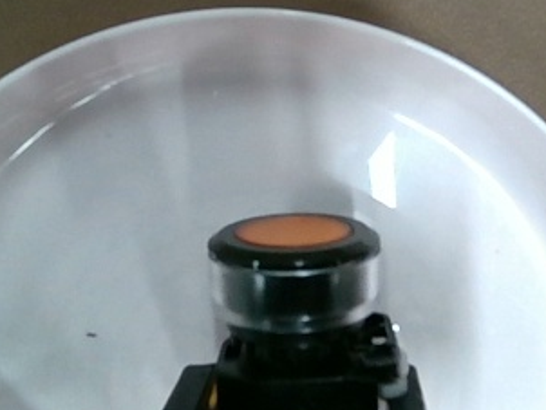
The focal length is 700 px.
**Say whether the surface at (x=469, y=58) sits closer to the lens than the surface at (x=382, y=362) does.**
nope

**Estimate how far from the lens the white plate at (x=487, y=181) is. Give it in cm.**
around 15.8 centimeters

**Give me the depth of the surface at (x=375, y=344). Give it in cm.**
around 14.2 centimeters

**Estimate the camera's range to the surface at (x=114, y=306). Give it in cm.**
around 16.8 centimeters

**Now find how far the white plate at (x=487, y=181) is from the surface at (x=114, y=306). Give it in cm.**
around 9.0 centimeters

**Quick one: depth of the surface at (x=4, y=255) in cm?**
around 16.4 centimeters

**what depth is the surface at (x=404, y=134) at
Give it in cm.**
around 15.6 centimeters

